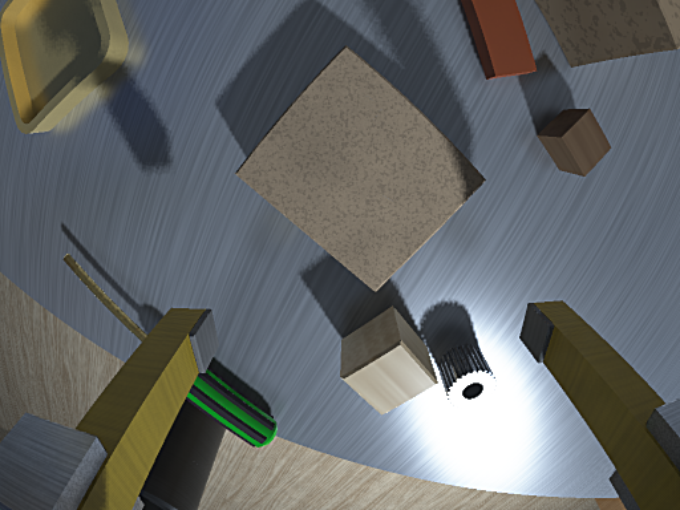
The depth of point <678, 133> is twelve centimetres.
Of the screwdriver near <206, 385> and the box near <360, 169>, the camera is closer to the box.
Measured from the camera, the block near <387, 361> is thirteen centimetres away.
The camera depth at the tray near <57, 56> is eleven centimetres.
In this image, the depth of point <32, 198> is roughly fourteen centimetres.
